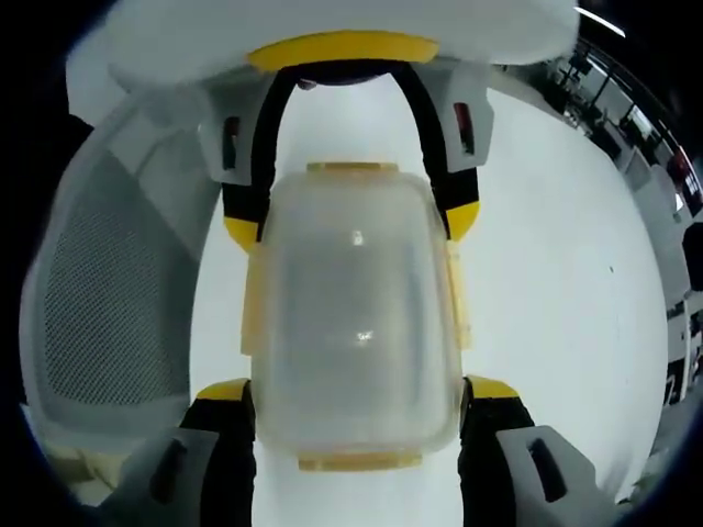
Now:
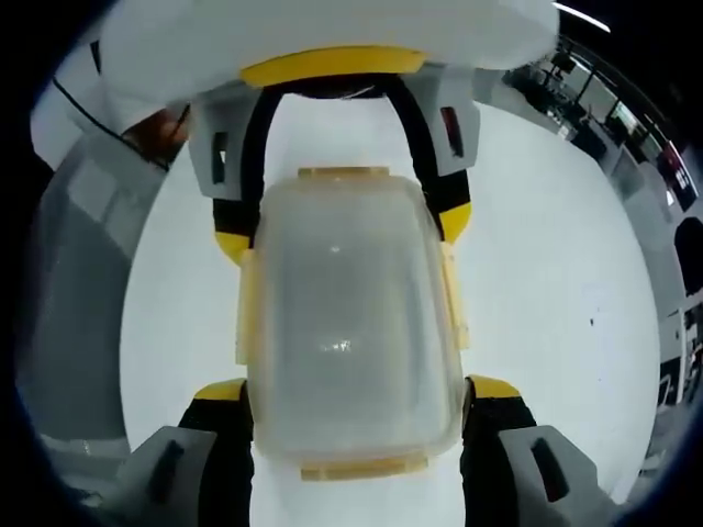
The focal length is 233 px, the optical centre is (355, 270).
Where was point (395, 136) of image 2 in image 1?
hidden
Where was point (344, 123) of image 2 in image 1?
hidden
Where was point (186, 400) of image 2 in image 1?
hidden
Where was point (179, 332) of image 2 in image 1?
hidden
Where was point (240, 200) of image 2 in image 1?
on the gripper
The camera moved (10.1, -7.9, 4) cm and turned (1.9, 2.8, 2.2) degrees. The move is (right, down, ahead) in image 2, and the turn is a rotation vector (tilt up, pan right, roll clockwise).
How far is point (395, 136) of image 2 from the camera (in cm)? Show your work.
Same point in image 1: hidden, so can't triangulate
Estimated depth ≈ 27.8 cm
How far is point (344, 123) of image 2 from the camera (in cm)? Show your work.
Same point in image 1: hidden, so can't triangulate
Estimated depth ≈ 28.5 cm
